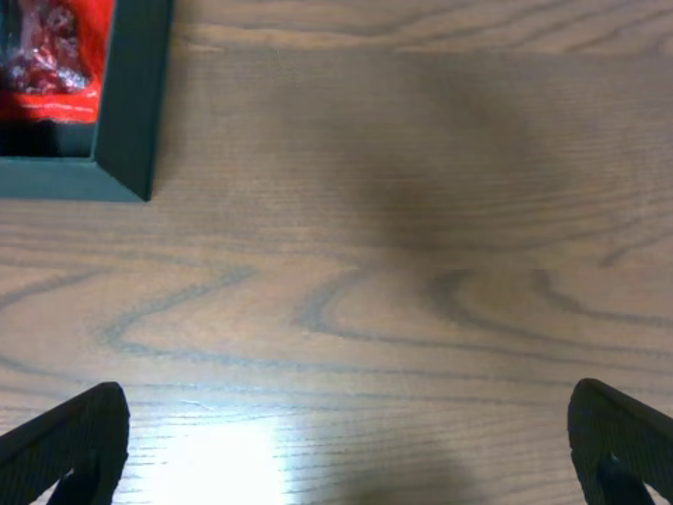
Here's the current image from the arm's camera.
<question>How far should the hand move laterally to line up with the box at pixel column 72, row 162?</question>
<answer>Estimate: 14.9 centimetres to the left.</answer>
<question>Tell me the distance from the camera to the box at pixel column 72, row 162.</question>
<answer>Around 24.9 centimetres.</answer>
